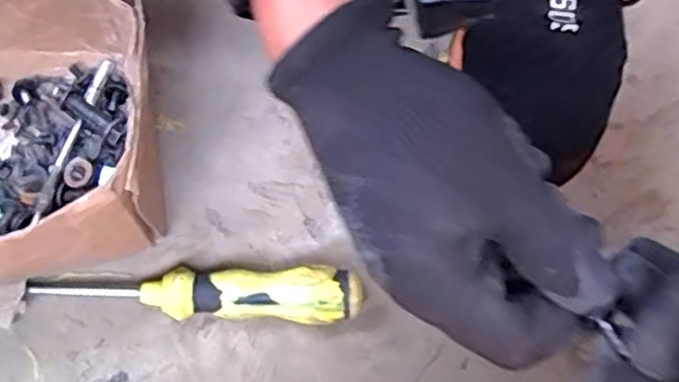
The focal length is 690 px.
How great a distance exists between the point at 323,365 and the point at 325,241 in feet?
0.232

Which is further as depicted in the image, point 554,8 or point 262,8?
point 554,8

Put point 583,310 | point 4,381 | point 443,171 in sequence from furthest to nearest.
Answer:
point 4,381 > point 583,310 > point 443,171

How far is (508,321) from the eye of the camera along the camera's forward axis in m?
0.242

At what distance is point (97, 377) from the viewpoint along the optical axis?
38.4 cm

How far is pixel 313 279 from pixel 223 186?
3.49 inches

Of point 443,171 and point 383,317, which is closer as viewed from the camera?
point 443,171

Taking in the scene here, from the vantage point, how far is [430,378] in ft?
1.320

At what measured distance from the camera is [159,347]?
39.2cm

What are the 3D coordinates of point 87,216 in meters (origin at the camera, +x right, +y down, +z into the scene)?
(-0.117, 0.011, 0.317)

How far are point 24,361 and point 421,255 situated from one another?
265mm

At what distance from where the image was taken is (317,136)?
233 mm

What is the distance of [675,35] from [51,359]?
18.09 inches

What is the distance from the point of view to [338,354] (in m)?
0.401

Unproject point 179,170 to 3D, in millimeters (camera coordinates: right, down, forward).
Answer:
(-101, -14, 431)

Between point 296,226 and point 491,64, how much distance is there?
151 millimetres

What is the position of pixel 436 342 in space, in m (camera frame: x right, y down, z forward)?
(0.055, 0.085, 0.407)

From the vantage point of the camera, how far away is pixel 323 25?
0.218 meters

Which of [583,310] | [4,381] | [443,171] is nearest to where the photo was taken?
[443,171]

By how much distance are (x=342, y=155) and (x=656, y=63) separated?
1.125ft

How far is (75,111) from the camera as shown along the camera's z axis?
0.405 m

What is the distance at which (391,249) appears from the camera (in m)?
0.231

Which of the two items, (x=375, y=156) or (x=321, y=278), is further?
(x=321, y=278)
